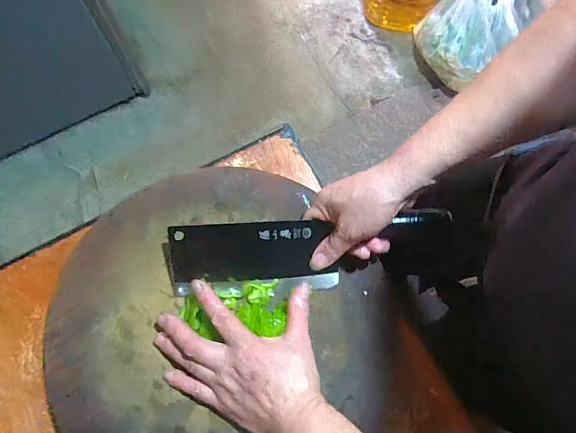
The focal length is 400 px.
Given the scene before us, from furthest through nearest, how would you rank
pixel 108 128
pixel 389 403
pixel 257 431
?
1. pixel 108 128
2. pixel 389 403
3. pixel 257 431

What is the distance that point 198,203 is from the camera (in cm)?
44.7

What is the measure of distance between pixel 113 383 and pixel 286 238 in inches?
8.93

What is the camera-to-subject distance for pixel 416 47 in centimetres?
149.1

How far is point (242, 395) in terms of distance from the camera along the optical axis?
1.199ft

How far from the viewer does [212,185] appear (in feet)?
1.481

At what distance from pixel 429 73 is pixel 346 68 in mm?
310

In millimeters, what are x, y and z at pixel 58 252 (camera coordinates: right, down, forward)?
(-268, 42, 462)

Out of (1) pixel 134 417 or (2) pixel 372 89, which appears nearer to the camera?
(1) pixel 134 417

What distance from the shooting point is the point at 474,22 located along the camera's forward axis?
129.2 cm

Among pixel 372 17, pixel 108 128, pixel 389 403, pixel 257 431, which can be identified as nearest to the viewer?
pixel 257 431

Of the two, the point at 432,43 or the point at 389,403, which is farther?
the point at 432,43

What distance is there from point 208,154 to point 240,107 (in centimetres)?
20.8

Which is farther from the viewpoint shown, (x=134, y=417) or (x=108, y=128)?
(x=108, y=128)

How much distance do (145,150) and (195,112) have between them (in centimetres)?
21.7

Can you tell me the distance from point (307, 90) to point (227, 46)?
0.344 meters

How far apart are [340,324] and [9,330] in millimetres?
374

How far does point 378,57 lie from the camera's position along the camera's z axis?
151.6 cm

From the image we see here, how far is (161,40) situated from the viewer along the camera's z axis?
148.0 centimetres

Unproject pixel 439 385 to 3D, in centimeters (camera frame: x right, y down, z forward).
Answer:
(16.5, 18.4, 43.1)

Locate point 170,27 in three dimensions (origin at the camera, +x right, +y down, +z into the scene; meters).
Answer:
(-0.443, -0.714, 1.495)

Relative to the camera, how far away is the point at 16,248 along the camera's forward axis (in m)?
1.225
